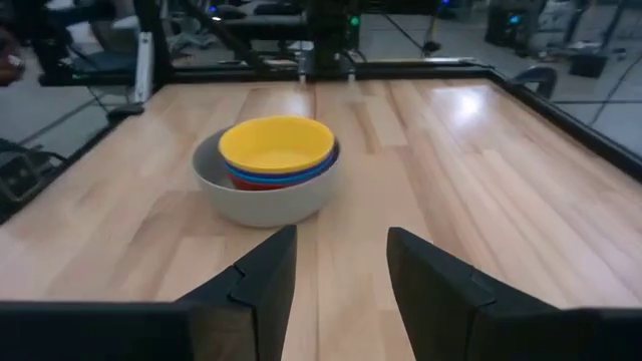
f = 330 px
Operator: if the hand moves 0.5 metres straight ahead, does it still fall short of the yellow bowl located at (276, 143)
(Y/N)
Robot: N
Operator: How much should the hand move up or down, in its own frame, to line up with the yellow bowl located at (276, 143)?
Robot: 0.037 metres down
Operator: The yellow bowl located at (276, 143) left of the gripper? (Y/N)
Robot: Y
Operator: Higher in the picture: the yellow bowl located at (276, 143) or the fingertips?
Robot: the yellow bowl located at (276, 143)
